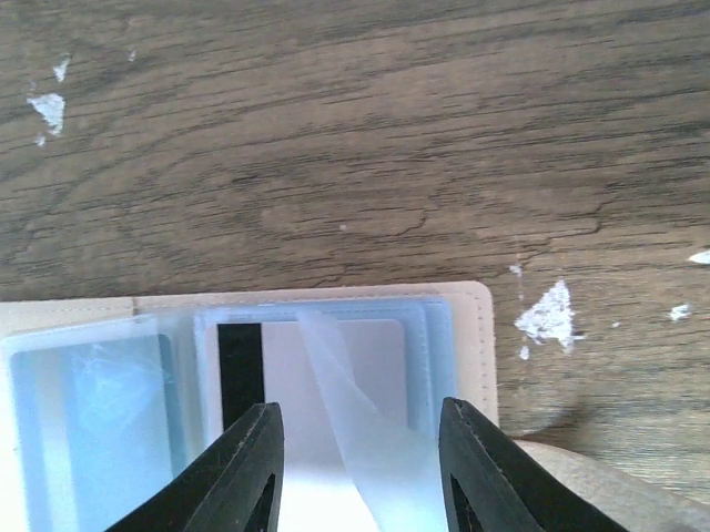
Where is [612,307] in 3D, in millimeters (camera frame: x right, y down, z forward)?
(65, 10, 111)

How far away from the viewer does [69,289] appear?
0.447 ft

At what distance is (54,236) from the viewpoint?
13.7 cm

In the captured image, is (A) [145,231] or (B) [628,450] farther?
(A) [145,231]

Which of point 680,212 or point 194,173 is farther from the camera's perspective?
point 194,173

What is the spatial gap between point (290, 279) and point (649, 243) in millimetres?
95

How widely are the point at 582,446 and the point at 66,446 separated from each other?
0.479ft

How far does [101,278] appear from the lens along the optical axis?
0.13 m

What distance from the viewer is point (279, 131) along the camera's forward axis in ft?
0.41

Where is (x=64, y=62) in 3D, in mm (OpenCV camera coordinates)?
(-94, -66, 137)

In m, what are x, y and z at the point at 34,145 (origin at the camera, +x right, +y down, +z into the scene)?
(-0.105, -0.040, 0.139)

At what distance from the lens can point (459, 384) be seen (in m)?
0.11

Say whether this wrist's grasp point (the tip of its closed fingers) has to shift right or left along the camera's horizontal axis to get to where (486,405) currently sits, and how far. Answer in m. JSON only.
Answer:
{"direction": "right", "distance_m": 0.032}

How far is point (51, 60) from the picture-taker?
0.14 meters

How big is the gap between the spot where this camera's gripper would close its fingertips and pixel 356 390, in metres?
0.02

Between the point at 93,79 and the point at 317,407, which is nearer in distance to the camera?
the point at 317,407

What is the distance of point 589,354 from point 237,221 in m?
0.10

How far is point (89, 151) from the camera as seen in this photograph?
135 millimetres

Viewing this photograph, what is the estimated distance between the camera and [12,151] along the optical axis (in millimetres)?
140

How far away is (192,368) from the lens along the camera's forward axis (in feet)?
0.40

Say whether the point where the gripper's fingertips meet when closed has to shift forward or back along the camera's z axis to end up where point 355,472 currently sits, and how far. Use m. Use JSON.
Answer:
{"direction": "forward", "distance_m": 0.020}

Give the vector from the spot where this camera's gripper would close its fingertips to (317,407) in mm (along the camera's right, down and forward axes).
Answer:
(-12, 2, 20)

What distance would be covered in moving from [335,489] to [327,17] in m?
0.13

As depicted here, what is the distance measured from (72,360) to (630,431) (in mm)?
156

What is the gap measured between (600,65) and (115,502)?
180 millimetres
